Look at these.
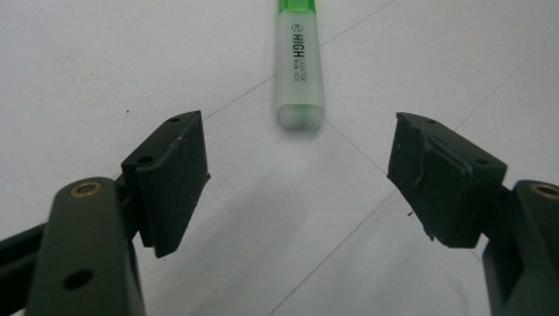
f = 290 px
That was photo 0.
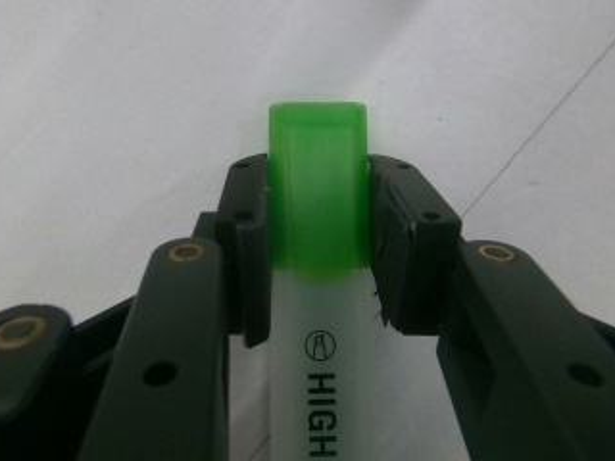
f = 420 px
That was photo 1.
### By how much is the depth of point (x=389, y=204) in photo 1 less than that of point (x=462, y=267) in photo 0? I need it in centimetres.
3.9 centimetres

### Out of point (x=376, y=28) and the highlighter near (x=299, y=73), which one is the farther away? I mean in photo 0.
Point (x=376, y=28)

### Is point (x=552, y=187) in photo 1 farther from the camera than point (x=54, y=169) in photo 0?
No

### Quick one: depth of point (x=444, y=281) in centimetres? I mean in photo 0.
Roughly 12.1 centimetres

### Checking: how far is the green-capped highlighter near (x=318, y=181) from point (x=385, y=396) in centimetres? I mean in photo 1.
Roughly 6.0 centimetres

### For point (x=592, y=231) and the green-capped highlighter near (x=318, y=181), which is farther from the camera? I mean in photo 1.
Point (x=592, y=231)

